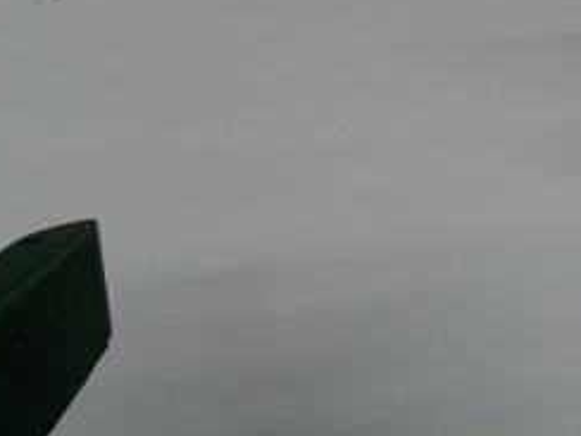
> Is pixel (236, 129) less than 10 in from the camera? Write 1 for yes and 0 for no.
1
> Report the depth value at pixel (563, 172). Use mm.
It's about 194 mm away.
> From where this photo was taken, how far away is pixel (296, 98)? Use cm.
I'd estimate 20.7 cm.
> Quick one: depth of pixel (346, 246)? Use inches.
Around 6.5 in.
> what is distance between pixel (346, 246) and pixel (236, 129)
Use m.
My estimate is 0.063 m.
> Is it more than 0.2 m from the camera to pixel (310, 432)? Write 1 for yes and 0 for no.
0
